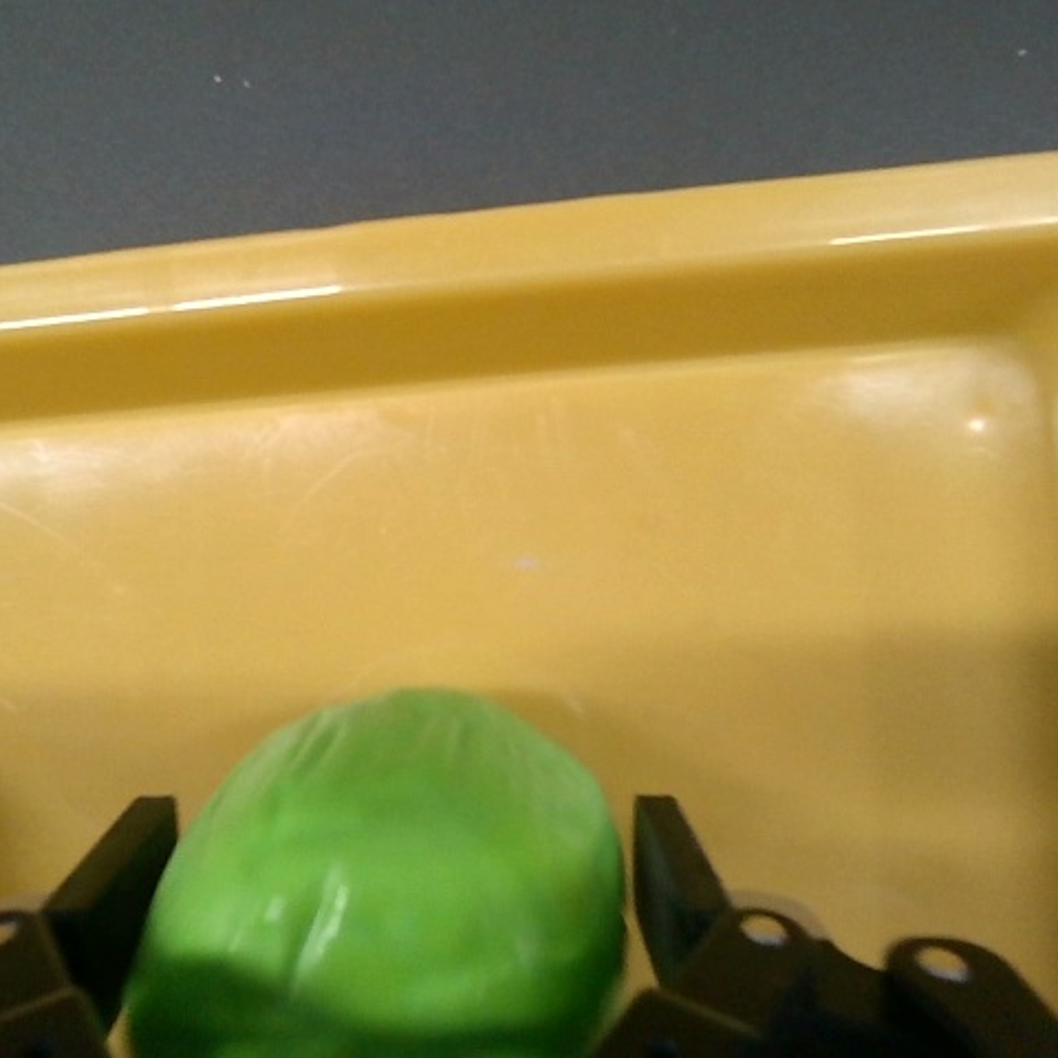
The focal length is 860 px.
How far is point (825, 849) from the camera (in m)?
0.166
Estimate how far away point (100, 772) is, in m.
0.177
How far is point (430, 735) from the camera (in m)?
0.127
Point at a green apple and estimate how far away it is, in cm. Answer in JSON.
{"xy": [384, 880], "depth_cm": 10.8}
